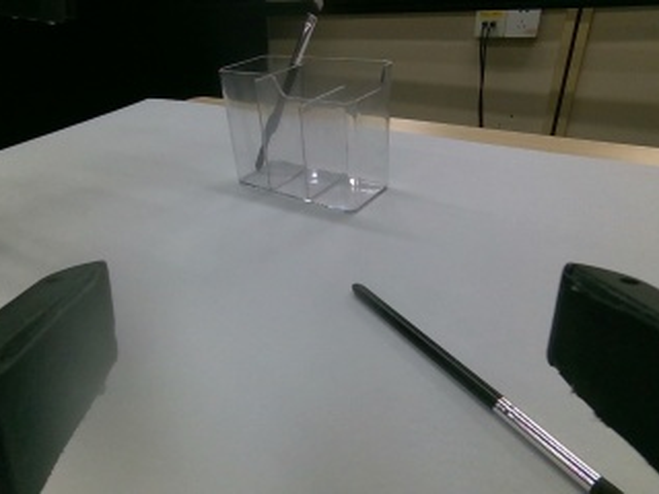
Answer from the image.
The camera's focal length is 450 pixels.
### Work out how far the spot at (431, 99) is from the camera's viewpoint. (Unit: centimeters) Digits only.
156.4

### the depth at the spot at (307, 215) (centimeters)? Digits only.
35.0

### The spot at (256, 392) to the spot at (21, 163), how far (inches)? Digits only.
18.1

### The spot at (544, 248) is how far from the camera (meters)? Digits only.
0.297

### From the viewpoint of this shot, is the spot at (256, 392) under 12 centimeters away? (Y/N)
N.

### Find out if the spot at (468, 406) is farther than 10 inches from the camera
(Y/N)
N.

